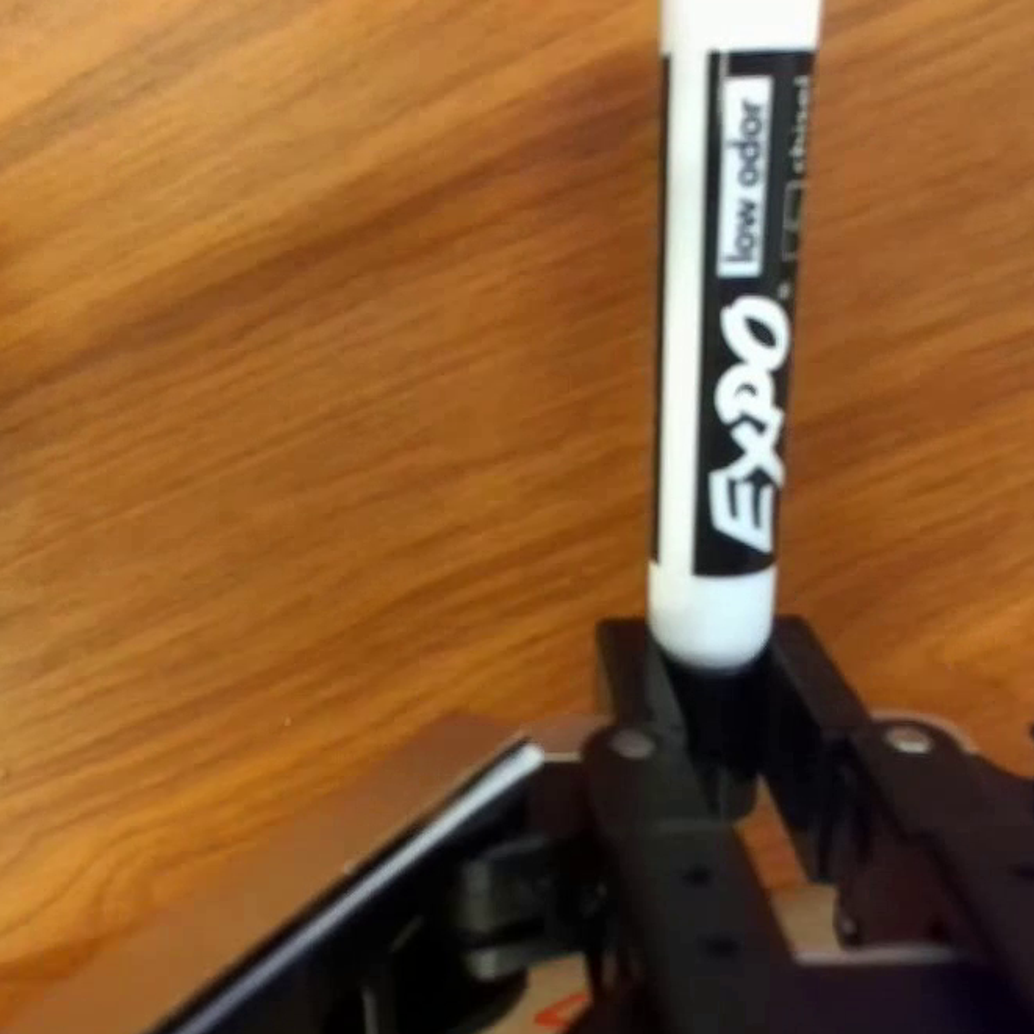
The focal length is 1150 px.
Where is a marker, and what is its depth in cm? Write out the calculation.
Pixel: (745, 388)
Edge pixels: (659, 333), (793, 336)
Apparent span = √((793 - 659)² + (336 - 333)²) = 134 px
Physical span ≈ 1.6 cm
Distance from the camera = focal length × physical span / apparent span = 1150 × 1.6 / 134 = 13.7 cm
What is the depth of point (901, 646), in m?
0.225
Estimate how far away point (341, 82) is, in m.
0.187
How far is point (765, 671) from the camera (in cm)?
15.8
